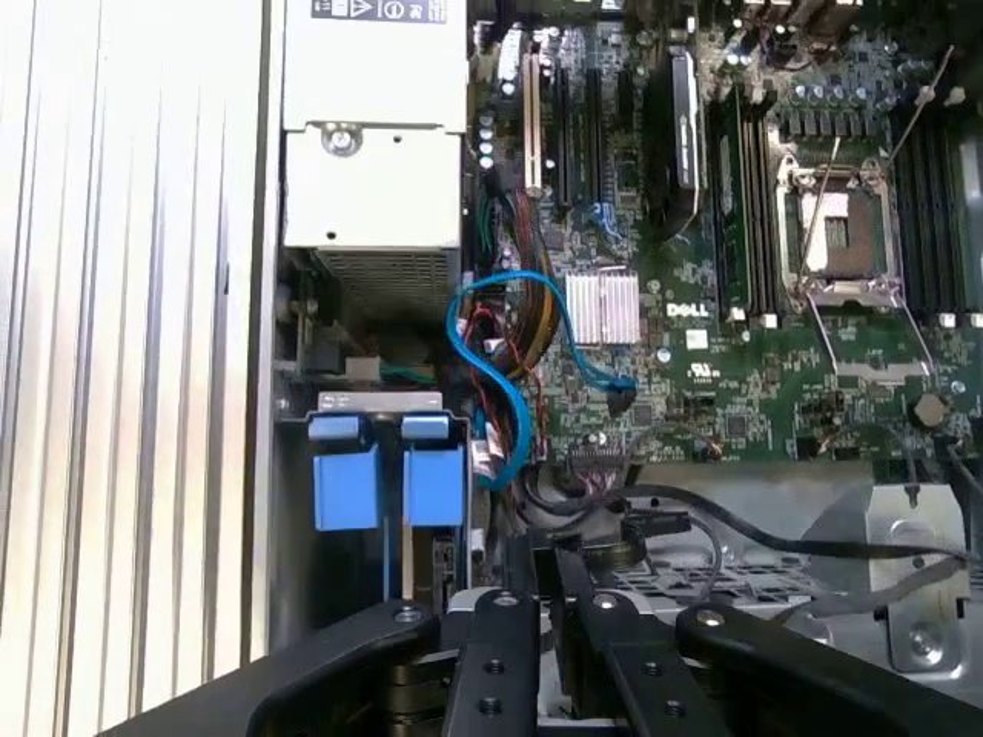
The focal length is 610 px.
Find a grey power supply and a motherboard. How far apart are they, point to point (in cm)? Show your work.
Grey power supply: pixel (375, 168), depth ≈ 21.5 cm
Motherboard: pixel (768, 306), depth ≈ 36.2 cm
Offset in the image plane ≈ 20.9 cm
Depth offset = 36.2 - 21.5 = 14.7 cm
Distance = sqrt(offset in the image plane^2 + depth offset^2) = sqrt(20.9^2 + 14.7^2) = 25.6 cm
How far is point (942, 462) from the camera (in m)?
0.371
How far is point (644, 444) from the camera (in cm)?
36.0
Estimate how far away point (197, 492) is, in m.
0.352
